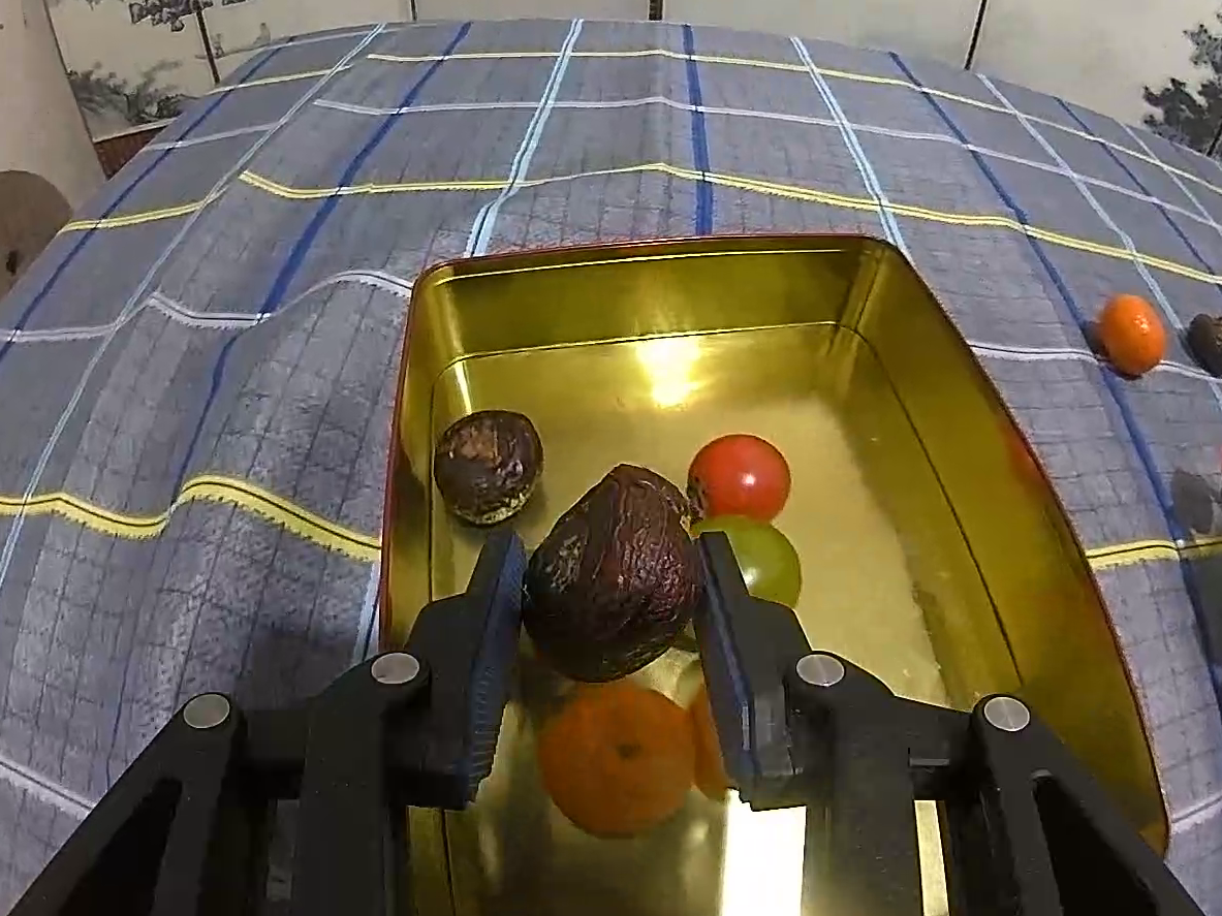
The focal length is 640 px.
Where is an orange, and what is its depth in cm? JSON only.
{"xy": [615, 758], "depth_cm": 12.4}
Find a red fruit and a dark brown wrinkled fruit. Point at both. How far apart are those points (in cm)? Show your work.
Red fruit: at (735, 474), depth ≈ 17.8 cm
Dark brown wrinkled fruit: at (615, 571), depth ≈ 9.8 cm
Gap in the image plane ≈ 3.6 cm
Depth gap = 17.8 - 9.8 = 8.0 cm
Distance = sqrt(gap in the image plane^2 + depth gap^2) = sqrt(3.6^2 + 8.0^2) = 8.8 cm
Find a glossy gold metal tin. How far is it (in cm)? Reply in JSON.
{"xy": [942, 562], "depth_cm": 18.5}
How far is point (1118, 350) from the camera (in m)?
0.234
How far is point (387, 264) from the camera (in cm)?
25.6
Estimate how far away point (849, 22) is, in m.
0.781
